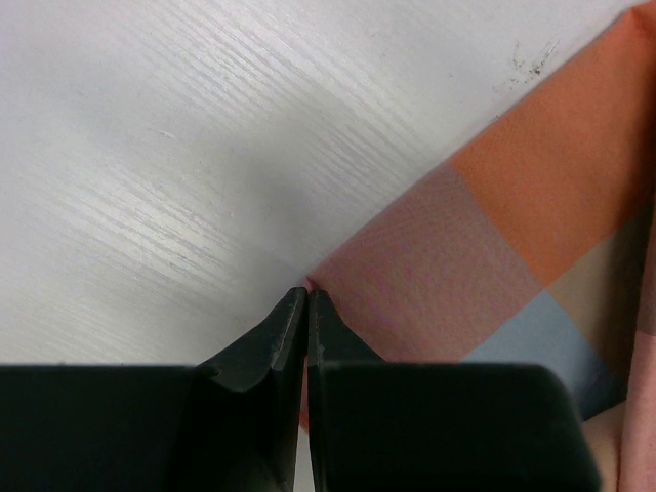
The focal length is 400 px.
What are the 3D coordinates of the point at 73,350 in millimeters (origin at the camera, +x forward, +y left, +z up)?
(141, 89, -35)

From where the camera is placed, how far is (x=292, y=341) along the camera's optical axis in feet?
0.310

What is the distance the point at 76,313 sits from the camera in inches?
5.41

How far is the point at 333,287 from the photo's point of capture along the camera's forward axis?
14.5 cm

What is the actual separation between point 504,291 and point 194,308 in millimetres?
116

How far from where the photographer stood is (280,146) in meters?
0.131

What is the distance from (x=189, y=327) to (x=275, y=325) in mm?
53

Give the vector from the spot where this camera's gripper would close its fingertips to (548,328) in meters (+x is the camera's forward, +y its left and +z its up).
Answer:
(0.011, -0.097, -0.014)

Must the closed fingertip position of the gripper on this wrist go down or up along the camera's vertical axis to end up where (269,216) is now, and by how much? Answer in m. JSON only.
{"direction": "up", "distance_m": 0.029}

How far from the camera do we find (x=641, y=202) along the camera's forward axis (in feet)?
0.494

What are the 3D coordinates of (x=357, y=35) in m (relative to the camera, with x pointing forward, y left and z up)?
(0.125, -0.011, 0.069)

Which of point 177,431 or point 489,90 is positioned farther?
point 489,90

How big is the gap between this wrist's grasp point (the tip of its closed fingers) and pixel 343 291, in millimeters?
14

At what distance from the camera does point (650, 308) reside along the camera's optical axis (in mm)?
150

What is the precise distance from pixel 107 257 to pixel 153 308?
0.023 meters

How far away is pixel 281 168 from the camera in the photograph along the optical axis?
13.3 centimetres

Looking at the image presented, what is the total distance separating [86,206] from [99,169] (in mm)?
13

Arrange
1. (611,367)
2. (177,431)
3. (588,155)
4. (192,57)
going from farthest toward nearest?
1. (611,367)
2. (588,155)
3. (192,57)
4. (177,431)

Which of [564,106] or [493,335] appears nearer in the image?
[564,106]

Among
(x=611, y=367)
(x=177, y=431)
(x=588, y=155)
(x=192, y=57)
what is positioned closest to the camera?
(x=177, y=431)

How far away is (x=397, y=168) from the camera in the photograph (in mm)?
138

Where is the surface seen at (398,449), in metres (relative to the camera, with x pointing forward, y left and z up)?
(0.030, -0.006, -0.015)

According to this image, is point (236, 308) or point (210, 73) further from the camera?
point (236, 308)

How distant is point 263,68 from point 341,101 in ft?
0.087

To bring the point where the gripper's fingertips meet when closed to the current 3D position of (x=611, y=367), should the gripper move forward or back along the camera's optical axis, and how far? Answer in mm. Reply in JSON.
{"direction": "forward", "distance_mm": 19}

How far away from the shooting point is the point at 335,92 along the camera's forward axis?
0.423 ft

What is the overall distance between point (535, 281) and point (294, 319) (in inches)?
3.95
